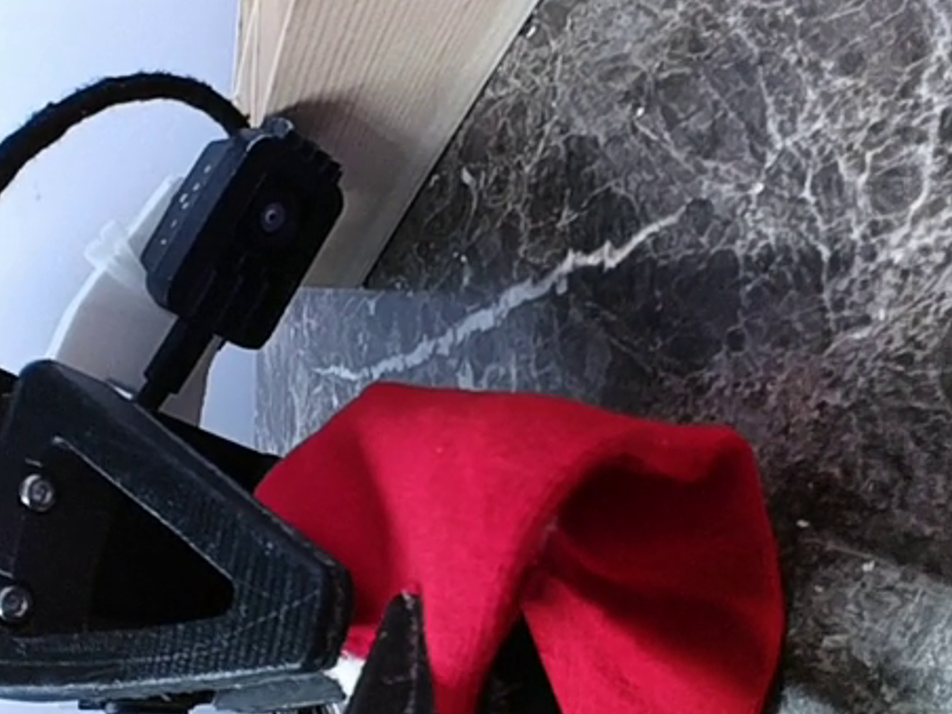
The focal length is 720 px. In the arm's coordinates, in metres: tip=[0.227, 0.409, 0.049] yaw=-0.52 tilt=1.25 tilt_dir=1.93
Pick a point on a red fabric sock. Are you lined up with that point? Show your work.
Red fabric sock: at (519, 510)
Going straight down, the gripper lands at: (658, 574)
Offset right in the image ≈ 0.012 m (as if seen from straight overhead; perspective puts the point's pixel left of the landing spot)
Offset up in the image ≈ 0.013 m
Image right, in the arm's axes = (cos(yaw), sin(yaw)) = (cos(-0.52), sin(-0.52)) = (0.868, -0.497)
Image up, in the arm's axes = (-sin(yaw), cos(yaw)) = (0.497, 0.868)
Move = offset right × image right + offset up × image up = 0.012 × (0.868, -0.497) + 0.013 × (0.497, 0.868) = (0.017, 0.005) m
New position = tip + move = (0.227, 0.409) + (0.017, 0.005) = (0.244, 0.414) m
Length of the move = √(0.017² + 0.005²) = 0.018 m
Lined up (within 0.02 m)? 0.018 < 0.02, so yes
